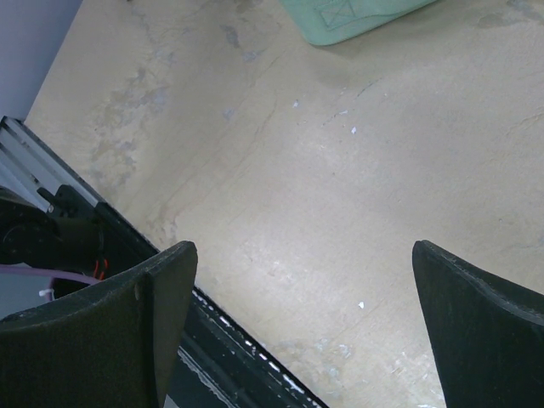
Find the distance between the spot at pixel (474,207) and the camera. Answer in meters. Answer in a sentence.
The camera sees the spot at pixel (474,207) at a depth of 0.294 meters.
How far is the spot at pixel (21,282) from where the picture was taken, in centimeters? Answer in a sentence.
Measured from the camera, the spot at pixel (21,282) is 56.6 centimeters away.
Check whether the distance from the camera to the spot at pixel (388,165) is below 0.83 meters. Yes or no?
Yes
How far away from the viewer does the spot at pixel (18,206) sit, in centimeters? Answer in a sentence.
The spot at pixel (18,206) lies at roughly 37.9 centimeters from the camera.
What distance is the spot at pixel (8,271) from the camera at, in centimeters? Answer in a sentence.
Along the camera's viewing axis, the spot at pixel (8,271) is 40.2 centimeters out.
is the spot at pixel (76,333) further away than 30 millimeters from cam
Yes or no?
Yes
